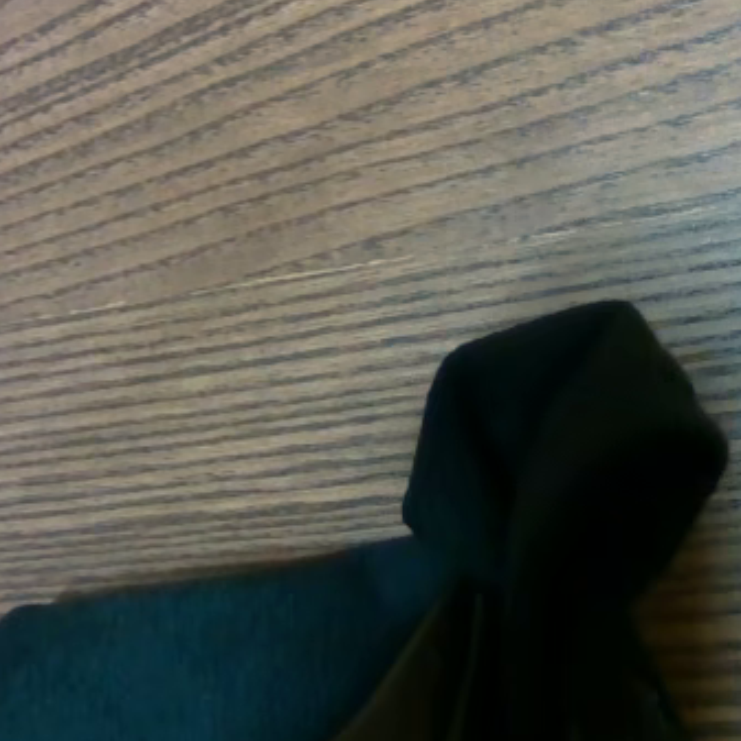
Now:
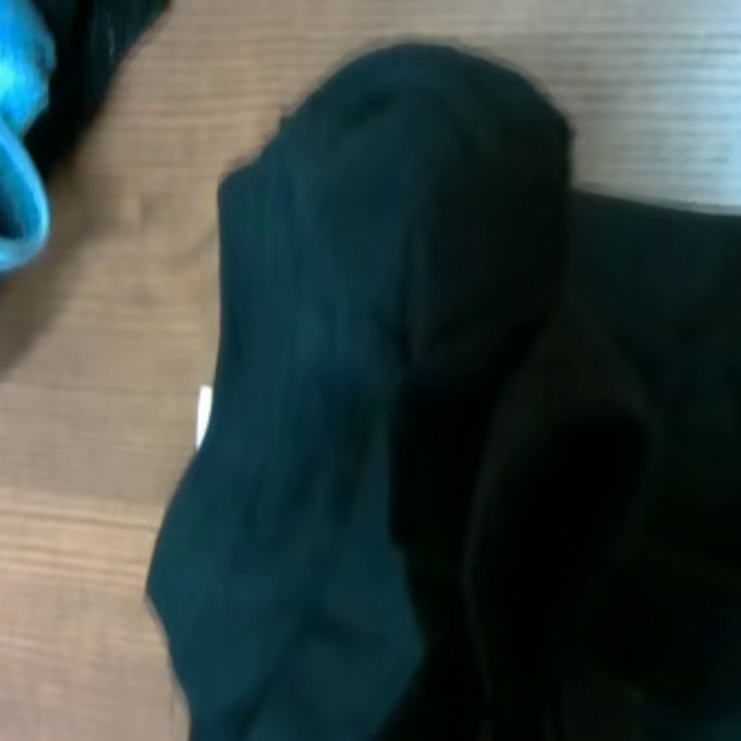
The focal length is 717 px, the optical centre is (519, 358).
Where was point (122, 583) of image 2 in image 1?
out of view
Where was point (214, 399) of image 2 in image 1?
out of view
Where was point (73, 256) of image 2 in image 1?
out of view
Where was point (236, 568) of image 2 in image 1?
out of view
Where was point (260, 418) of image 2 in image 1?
out of view
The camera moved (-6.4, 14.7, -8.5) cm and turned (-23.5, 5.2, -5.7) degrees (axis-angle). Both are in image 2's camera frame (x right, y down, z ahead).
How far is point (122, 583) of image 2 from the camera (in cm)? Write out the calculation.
In image 1: out of view, so can't triangulate
Depth: about 29.3 cm
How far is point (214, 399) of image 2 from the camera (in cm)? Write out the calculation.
In image 1: out of view, so can't triangulate
Depth: about 26.1 cm
